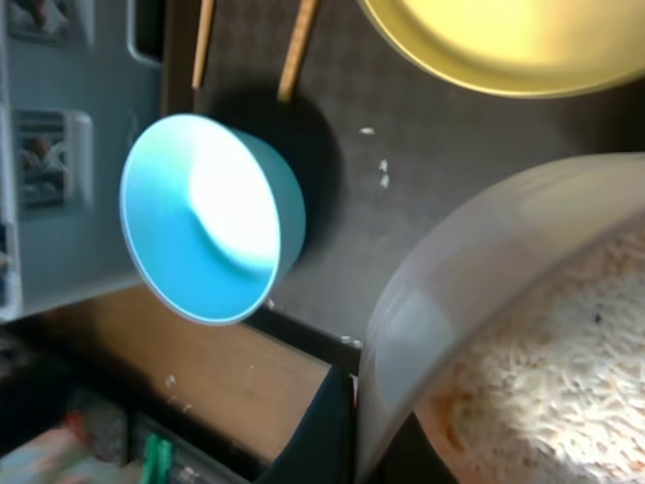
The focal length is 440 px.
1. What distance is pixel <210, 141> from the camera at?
27.0 cm
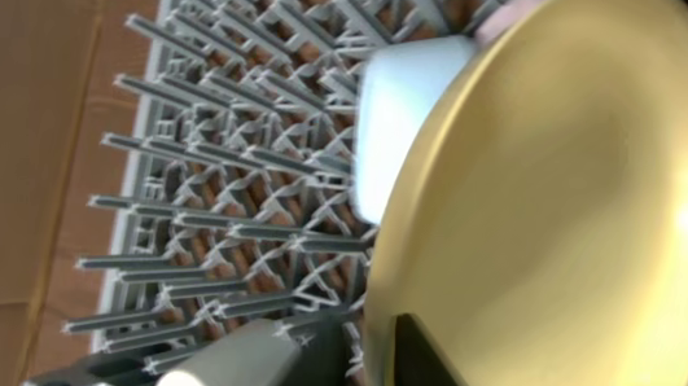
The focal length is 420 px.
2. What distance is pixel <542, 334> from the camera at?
15.4 cm
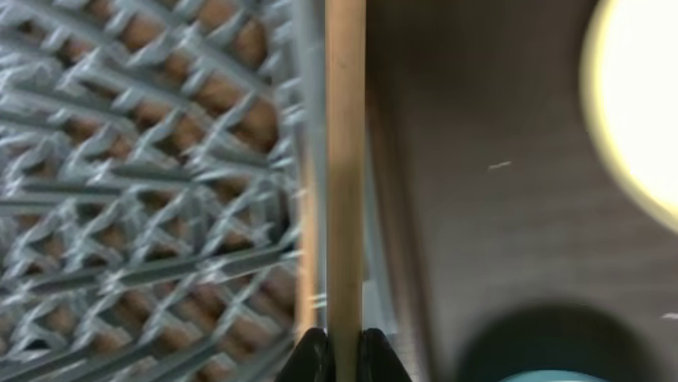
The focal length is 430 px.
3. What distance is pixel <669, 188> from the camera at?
23.2 cm
